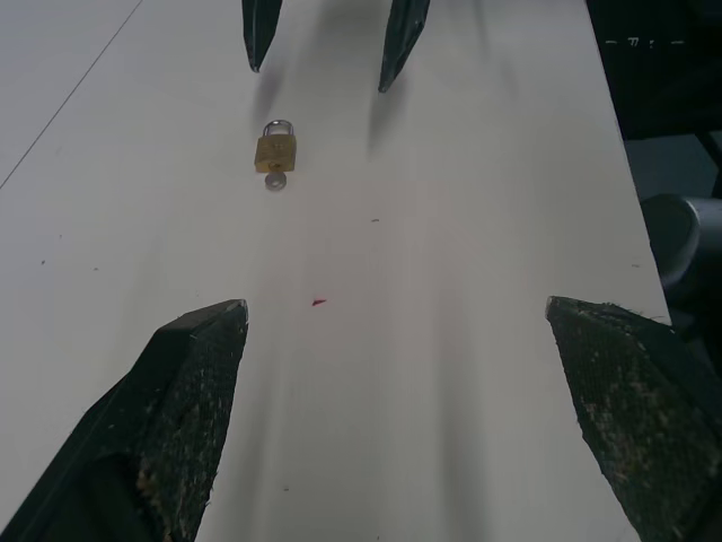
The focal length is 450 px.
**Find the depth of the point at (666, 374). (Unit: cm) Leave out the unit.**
6

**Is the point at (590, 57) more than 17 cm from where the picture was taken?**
Yes

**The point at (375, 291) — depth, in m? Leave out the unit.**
0.22

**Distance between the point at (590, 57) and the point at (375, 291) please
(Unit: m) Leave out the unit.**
0.23

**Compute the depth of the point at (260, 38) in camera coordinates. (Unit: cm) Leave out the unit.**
23

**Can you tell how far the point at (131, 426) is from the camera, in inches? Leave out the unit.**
2

